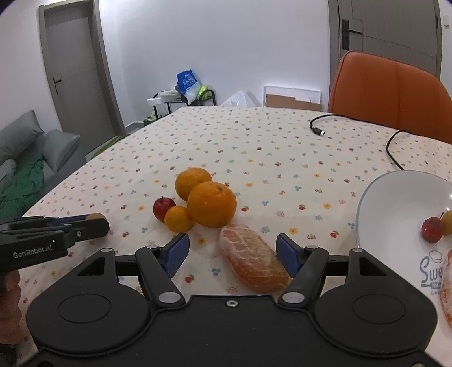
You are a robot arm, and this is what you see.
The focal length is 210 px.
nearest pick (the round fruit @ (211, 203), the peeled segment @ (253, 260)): The peeled segment.
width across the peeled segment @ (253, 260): 31 mm.
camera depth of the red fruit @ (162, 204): 197 mm.
